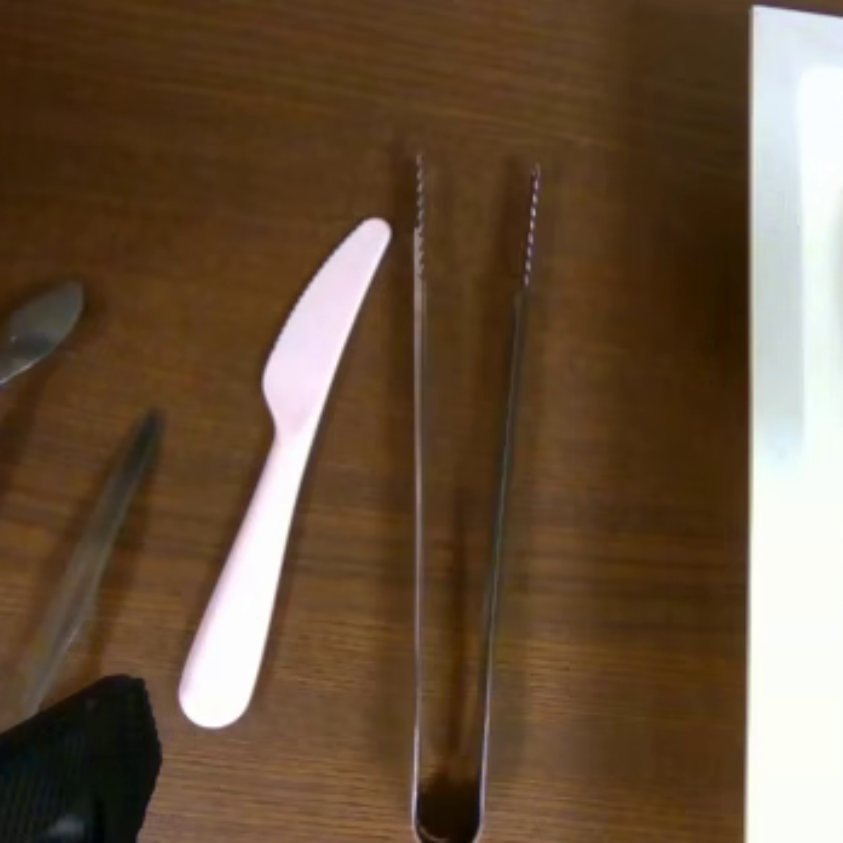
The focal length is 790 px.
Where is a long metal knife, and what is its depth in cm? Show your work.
Position in the image: (71, 606)
Opposite edges: (22, 711), (158, 414)
Span in the image = sqrt((158 - 22)**2 + (711 - 414)**2) = 327 px
True span ~ 9.8 cm
Distance from the camera = focal length * true span / span in the image = 790 * 9.8 / 327 = 23.7 cm
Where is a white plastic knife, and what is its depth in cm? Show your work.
Position in the image: (306, 352)
Opposite edges: (200, 725), (347, 238)
Span in the image = sqrt((347 - 200)**2 + (725 - 238)**2) = 509 px
True span ~ 16.4 cm
Distance from the camera = focal length * true span / span in the image = 790 * 16.4 / 509 = 25.5 cm
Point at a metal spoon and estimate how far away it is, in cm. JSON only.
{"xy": [42, 318], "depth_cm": 25.6}
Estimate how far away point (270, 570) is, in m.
0.248
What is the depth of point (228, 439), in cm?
25.7
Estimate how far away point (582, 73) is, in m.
0.296
